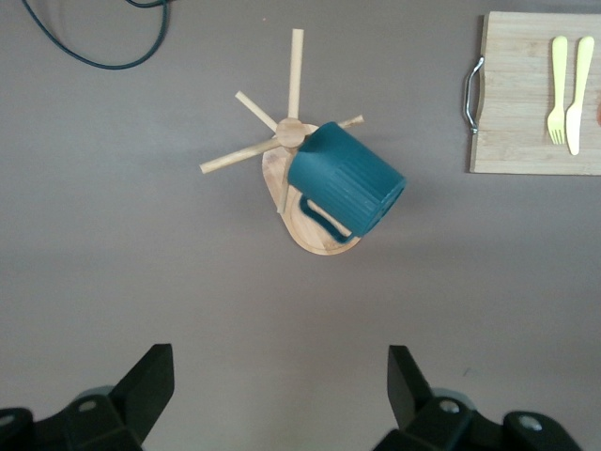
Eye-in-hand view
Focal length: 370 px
Input: Estimate the camera's range to pixel (552, 230). (Unit: m) Number only.
Output: 0.617
Input: From where this photo was taken, how far away is pixel (269, 218)? (Unit: m) Number only.
Output: 0.601
Input: How far does pixel (523, 218) sit from pixel (505, 281)? (Unit: m) Number only.
Output: 0.112
Input: Depth to pixel (505, 281), please. (Unit: m) Number only.
Output: 0.630
Input: What's the z-distance of pixel (488, 266) from the camera? (Unit: m) Number only.
Output: 0.624
Input: I need the actual distance from pixel (488, 266) to pixel (28, 222), not the on-screen one. (Unit: m) Number only.
Output: 0.774
Input: how far between pixel (269, 218) and pixel (453, 250)
(Unit: m) Number only.
Output: 0.316
